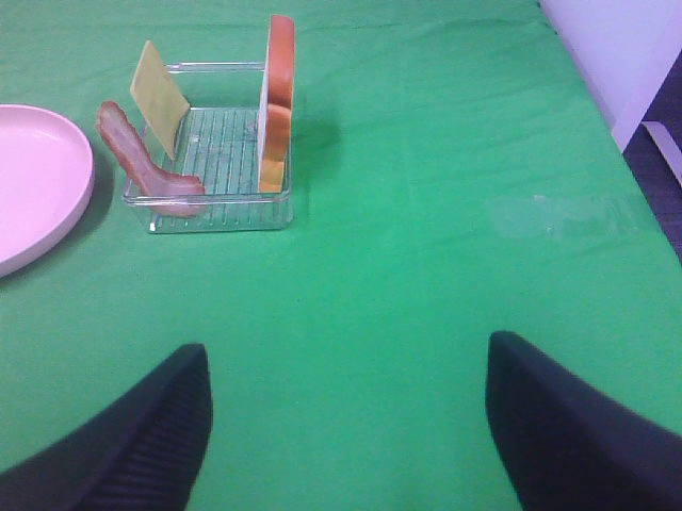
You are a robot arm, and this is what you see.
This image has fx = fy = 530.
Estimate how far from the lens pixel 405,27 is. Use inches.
The depth is 26.7 inches.
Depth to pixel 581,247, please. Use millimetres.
Depth: 461 millimetres.
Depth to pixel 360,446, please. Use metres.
It's roughly 0.352 metres from the lens.
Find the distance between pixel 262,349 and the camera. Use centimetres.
It's 39.3 centimetres away.
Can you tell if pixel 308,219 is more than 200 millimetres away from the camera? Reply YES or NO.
YES
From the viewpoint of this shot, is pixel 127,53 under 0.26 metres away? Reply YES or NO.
NO
